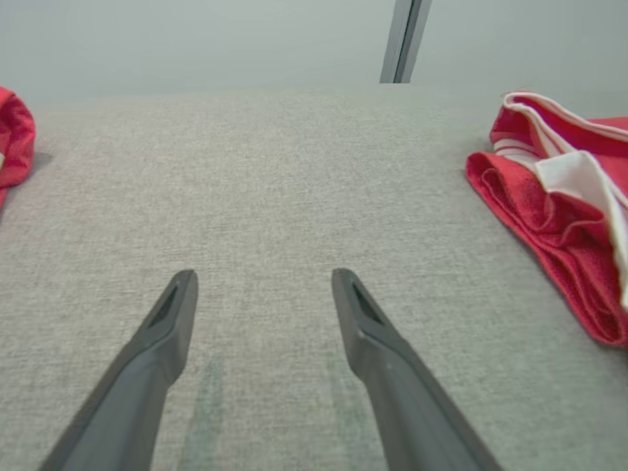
Which is at a greater distance from the camera, point (389,228) or point (483,352)?
=> point (389,228)
If you measured straight from point (505,195) to the jersey at (591,219) with a ruler, what would you get in mm?
=> roughly 41 mm
How distant is point (483,352) from point (389,228) in mm?
=> roughly 74 mm
What is the distance between the camera and point (147,374) in mm?
=> roughly 64 mm
How far off is the jersey at (591,219) from whoever took this picture in mm?
=> roughly 175 mm
From the camera's point of view, is point (627,396) more than 70 mm away?
=> yes
What's the front-to-back distance from point (225,469) to point (321,147), relative to the camera in mm?
=> roughly 147 mm
